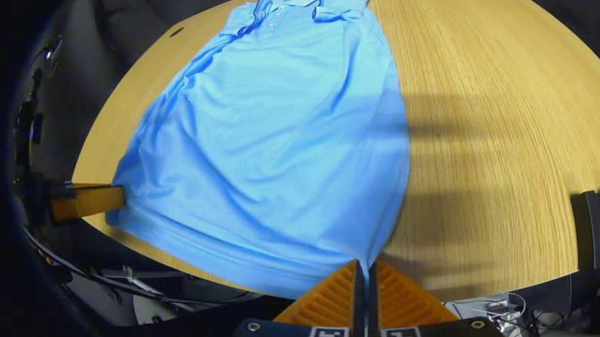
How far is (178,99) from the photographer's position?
293 mm

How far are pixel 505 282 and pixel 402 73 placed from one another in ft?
0.755

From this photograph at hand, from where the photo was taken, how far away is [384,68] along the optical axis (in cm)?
21.1

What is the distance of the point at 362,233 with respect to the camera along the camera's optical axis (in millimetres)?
149

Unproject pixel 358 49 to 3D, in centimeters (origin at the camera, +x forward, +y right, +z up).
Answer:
(23.4, 5.8, 15.2)

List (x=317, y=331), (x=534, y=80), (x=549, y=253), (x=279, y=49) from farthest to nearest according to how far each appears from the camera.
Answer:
(x=279, y=49) > (x=534, y=80) > (x=549, y=253) > (x=317, y=331)

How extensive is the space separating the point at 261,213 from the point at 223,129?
0.366 feet

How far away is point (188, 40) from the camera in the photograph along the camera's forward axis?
0.466 m

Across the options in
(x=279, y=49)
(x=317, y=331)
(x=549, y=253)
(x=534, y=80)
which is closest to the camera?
(x=317, y=331)

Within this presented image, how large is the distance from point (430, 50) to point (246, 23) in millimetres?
324

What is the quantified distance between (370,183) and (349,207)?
25 millimetres

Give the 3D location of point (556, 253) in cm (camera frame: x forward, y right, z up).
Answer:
(8.8, 17.8, -7.8)

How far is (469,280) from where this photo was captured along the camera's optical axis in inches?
4.47

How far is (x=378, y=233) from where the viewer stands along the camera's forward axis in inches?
5.83

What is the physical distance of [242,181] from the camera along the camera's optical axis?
7.89 inches

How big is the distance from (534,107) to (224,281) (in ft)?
1.090

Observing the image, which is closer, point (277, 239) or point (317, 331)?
point (317, 331)

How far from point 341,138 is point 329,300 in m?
0.134

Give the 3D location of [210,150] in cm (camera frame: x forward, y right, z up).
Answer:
(22.9, -9.0, 1.9)

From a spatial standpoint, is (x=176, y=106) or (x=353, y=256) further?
(x=176, y=106)

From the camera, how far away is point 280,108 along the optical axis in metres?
0.225

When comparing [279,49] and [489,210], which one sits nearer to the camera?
[489,210]

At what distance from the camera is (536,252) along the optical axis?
9.8 cm
